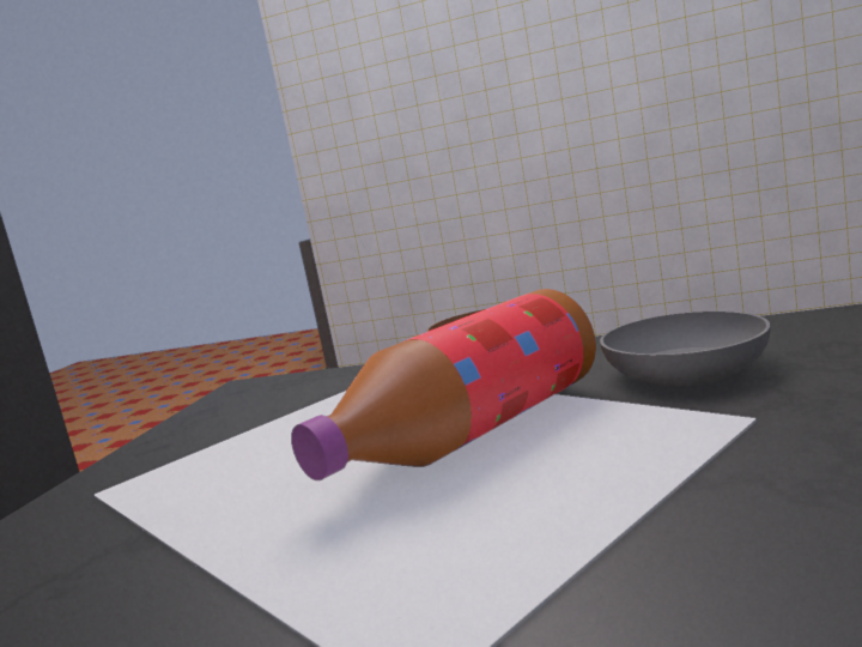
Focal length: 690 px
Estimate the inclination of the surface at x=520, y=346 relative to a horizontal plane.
63 degrees
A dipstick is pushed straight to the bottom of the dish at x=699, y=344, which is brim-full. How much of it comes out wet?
23 mm
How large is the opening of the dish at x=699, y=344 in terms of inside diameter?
103 mm
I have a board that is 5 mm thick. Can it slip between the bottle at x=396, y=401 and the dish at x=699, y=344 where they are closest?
yes
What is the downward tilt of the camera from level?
11 degrees
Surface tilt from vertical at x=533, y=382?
13 degrees
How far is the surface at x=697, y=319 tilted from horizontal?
80 degrees
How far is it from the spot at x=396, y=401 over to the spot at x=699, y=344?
261 mm
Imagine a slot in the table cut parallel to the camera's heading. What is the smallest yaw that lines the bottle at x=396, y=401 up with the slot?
48 degrees
